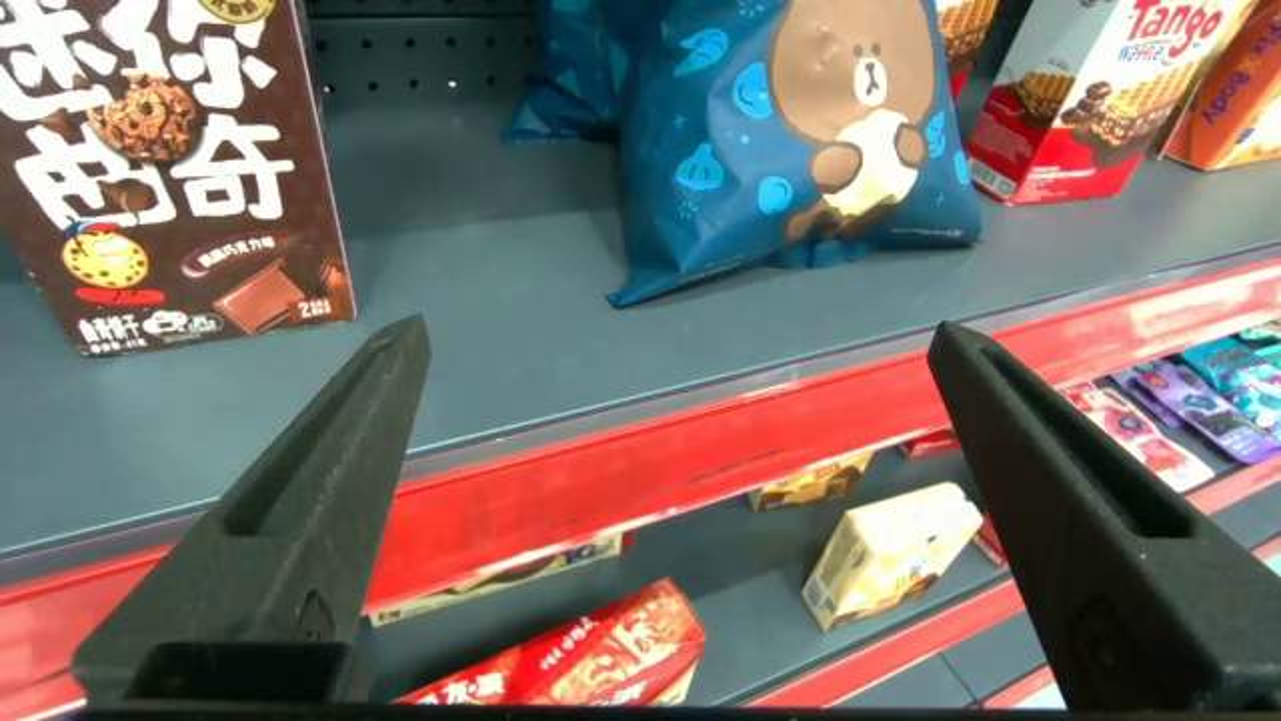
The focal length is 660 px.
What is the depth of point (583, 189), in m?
0.360
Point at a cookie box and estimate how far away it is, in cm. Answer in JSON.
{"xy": [163, 163], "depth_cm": 19.2}
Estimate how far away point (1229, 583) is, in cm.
6.9
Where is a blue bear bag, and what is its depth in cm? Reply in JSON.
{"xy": [803, 139], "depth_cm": 26.0}
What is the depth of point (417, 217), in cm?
32.1
